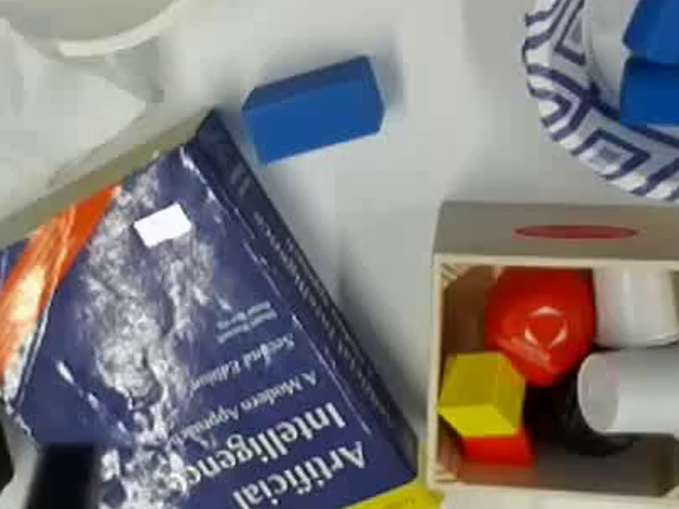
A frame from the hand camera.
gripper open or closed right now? Can't tell from this view
Depth to the surface at (58, 147), please. Give it in centimetres. Digits only. 61
Let me know the depth of the surface at (190, 344). Give it in centimetres. Digits only. 63
Check whether the distance from the camera to the thick book at (187, 366) exceeds 28 centimetres. yes
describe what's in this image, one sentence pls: A top-down view of a white surface with a thick textbook, a loose block, a wooden box of colored and white objects, and a patterned bowl holding more blocks.
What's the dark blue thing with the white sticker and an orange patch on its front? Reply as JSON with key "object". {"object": "book"}
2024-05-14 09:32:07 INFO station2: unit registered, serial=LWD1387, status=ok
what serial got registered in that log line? LWD1387
